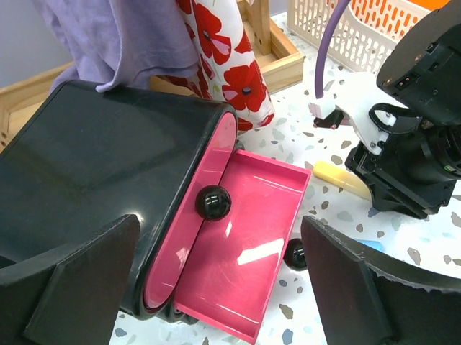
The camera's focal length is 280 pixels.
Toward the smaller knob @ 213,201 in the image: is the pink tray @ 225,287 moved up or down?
Up.
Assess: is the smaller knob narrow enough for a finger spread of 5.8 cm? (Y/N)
Y.
